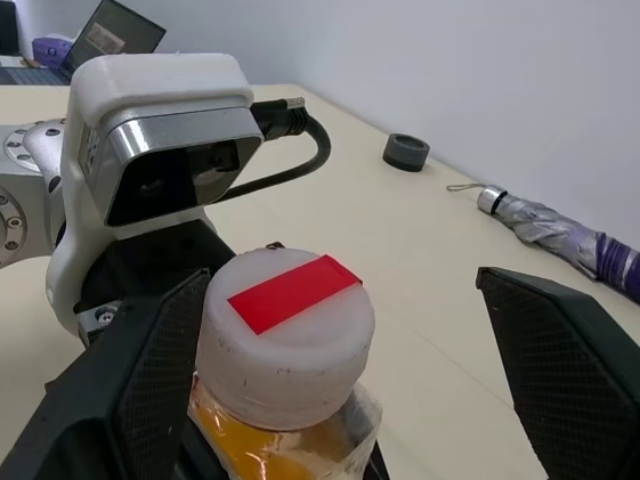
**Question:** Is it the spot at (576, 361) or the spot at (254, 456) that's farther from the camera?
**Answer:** spot at (254, 456)

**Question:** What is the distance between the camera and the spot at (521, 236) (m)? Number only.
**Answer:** 0.530

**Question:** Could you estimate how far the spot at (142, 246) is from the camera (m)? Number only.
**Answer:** 0.143

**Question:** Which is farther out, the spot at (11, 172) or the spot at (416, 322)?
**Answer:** spot at (416, 322)

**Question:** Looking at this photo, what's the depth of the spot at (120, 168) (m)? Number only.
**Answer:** 0.101

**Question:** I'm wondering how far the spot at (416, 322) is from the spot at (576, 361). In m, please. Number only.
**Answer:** 0.293

